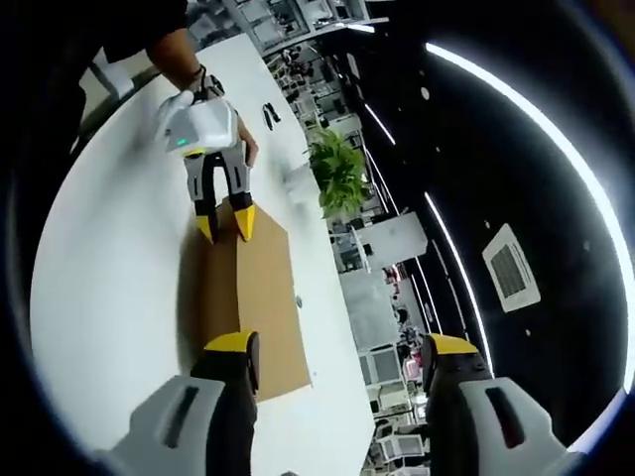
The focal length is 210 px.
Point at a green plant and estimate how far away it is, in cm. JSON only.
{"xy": [335, 163], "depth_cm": 69.1}
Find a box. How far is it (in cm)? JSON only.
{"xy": [245, 283], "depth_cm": 24.4}
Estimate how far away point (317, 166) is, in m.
0.721
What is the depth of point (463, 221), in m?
3.047
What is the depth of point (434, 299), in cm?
493.6
